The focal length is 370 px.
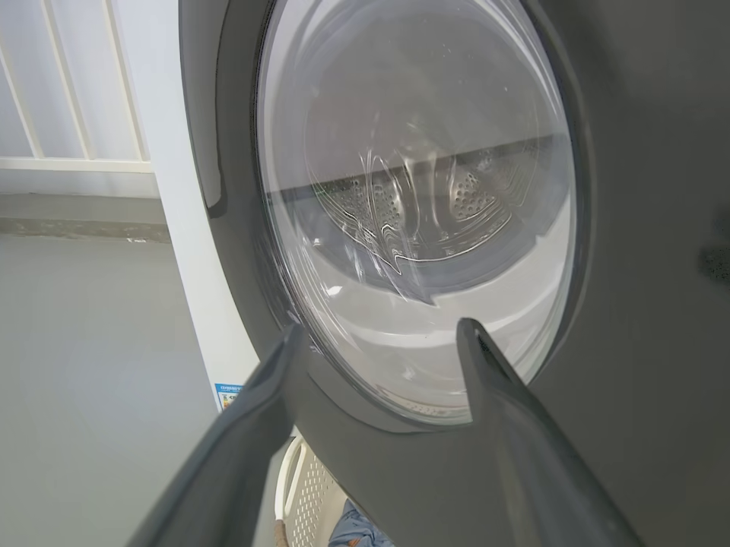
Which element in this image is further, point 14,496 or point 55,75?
point 55,75

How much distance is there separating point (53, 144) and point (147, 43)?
1.24 m

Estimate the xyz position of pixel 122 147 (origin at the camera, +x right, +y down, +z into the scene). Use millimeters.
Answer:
(-780, -408, 1243)

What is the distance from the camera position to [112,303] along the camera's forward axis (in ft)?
3.16

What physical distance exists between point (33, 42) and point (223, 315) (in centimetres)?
122.9

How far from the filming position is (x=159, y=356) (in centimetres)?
80.2

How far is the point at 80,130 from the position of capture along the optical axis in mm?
1221

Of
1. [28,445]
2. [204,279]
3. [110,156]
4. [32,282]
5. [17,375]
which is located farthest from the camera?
[110,156]

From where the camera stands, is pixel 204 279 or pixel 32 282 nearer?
pixel 204 279

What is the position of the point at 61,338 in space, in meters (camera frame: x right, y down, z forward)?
(-0.660, 0.142, 0.849)

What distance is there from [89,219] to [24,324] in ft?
1.56

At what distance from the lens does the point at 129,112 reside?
114.6cm

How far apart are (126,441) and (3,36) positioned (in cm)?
126.2

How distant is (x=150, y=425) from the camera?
0.66 m

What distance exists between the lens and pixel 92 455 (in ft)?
1.98

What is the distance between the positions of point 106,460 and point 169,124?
1.736 ft

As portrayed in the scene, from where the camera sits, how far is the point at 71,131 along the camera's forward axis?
48.25 inches

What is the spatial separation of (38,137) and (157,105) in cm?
124.9

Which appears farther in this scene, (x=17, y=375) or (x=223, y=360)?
(x=17, y=375)

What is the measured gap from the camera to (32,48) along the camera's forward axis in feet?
3.60

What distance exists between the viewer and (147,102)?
37.2 cm

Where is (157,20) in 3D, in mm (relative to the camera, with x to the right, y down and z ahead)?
(-186, -226, 336)

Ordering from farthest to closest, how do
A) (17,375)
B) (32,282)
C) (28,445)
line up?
(32,282), (17,375), (28,445)
